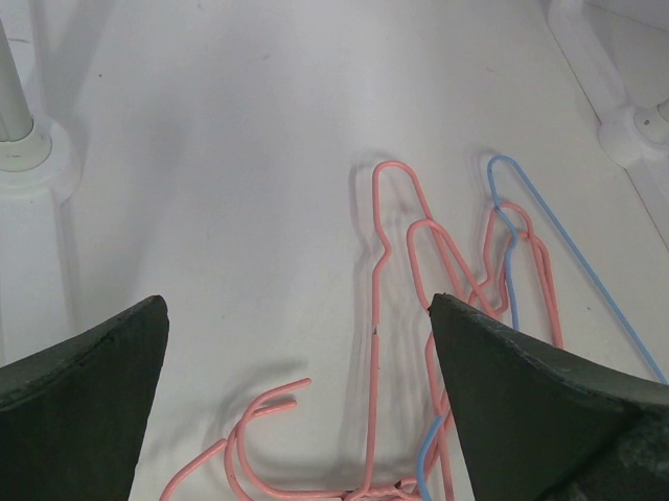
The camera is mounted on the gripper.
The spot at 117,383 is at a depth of 10.4 cm.
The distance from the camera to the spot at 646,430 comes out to 5.9 cm.
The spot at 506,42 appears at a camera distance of 47.5 cm.
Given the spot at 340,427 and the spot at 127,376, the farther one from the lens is the spot at 340,427.
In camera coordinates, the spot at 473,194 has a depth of 36.8 cm.
